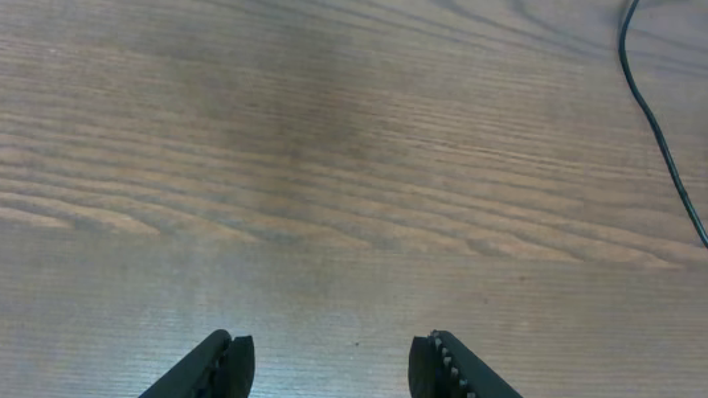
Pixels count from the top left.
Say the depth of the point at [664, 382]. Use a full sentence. From where the picture was taken, the point at [664, 382] is about 0.37 meters away.
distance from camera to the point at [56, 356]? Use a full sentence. The camera is separated from the point at [56, 356] by 0.28 meters.
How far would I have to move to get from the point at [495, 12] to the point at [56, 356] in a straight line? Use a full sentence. The direct distance between the point at [495, 12] and the point at [56, 356] works out to 0.46 meters.
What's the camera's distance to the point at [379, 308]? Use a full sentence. The z-distance from the camera to the point at [379, 308] is 0.33 meters.
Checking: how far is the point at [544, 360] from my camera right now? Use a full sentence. The camera is separated from the point at [544, 360] by 0.35 meters.
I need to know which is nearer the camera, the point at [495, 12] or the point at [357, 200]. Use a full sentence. Of the point at [495, 12] and the point at [357, 200], the one in front from the camera's view is the point at [357, 200].
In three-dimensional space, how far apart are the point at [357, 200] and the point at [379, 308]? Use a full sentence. The point at [357, 200] and the point at [379, 308] sit about 0.09 meters from each other.
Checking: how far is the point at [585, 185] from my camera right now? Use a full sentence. Relative to the camera, the point at [585, 185] sits at a depth of 0.39 meters.
